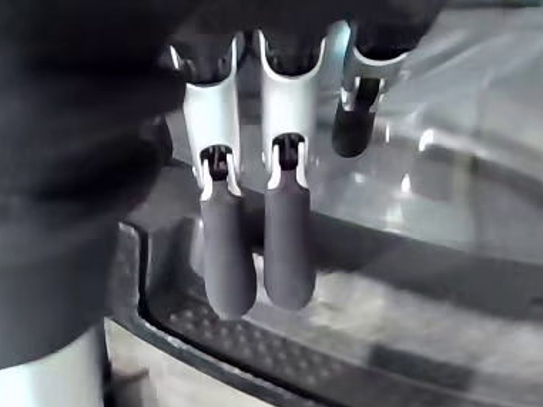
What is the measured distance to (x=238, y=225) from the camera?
14.3cm

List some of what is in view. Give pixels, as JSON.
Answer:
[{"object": "washer door", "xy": [384, 343]}]

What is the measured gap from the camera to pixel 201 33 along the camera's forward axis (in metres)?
0.097

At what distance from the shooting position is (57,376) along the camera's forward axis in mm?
68

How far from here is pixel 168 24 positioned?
6.3 cm

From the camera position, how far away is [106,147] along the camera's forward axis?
0.198 feet

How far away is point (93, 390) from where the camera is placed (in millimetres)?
81

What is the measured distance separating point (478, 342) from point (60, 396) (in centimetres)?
15.3

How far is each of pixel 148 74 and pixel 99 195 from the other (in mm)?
18

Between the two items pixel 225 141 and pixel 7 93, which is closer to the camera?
pixel 7 93

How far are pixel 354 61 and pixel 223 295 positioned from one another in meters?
0.077

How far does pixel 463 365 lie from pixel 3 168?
163mm

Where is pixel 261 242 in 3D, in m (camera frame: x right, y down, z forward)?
(-0.004, 0.014, 0.155)

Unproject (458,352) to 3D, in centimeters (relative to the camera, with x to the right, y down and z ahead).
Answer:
(6.7, 5.5, 17.0)

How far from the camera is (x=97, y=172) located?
6.1 centimetres

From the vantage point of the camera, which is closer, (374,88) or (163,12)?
(163,12)

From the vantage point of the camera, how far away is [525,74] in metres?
0.259

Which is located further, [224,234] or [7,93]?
[224,234]
